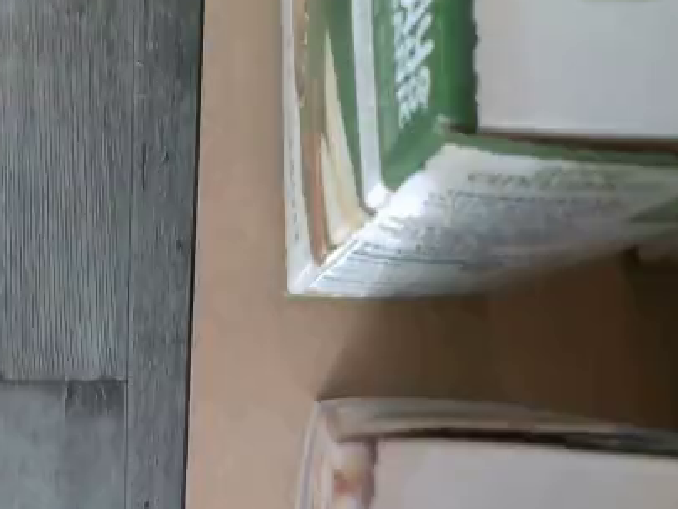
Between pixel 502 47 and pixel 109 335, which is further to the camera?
pixel 109 335

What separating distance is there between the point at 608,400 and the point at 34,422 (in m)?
0.209

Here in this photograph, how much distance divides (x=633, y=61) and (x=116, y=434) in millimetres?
300

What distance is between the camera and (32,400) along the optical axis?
37.9 centimetres

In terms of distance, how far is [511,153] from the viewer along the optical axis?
0.121 metres

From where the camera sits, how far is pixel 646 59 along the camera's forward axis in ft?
0.395

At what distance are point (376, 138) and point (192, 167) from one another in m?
0.256

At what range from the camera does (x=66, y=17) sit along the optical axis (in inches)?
15.84

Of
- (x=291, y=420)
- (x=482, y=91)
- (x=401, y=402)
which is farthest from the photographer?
(x=291, y=420)

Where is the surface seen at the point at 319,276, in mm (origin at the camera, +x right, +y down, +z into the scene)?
(-5, 5, 255)

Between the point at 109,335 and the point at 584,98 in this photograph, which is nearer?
the point at 584,98

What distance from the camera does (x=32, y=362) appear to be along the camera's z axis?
1.250 ft

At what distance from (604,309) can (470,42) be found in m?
0.222

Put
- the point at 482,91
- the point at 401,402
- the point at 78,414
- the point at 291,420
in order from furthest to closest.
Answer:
the point at 78,414
the point at 291,420
the point at 401,402
the point at 482,91

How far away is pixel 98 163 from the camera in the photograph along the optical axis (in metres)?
0.395

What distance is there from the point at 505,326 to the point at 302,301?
6.5 centimetres

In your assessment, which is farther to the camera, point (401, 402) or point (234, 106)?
point (234, 106)

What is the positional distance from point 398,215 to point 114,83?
0.263m

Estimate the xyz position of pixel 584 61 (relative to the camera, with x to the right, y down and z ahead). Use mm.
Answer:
(28, -22, 119)

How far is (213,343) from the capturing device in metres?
0.312

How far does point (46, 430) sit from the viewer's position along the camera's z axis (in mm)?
378

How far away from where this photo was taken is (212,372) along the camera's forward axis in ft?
1.020

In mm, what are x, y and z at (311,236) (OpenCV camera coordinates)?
(-7, -4, 238)
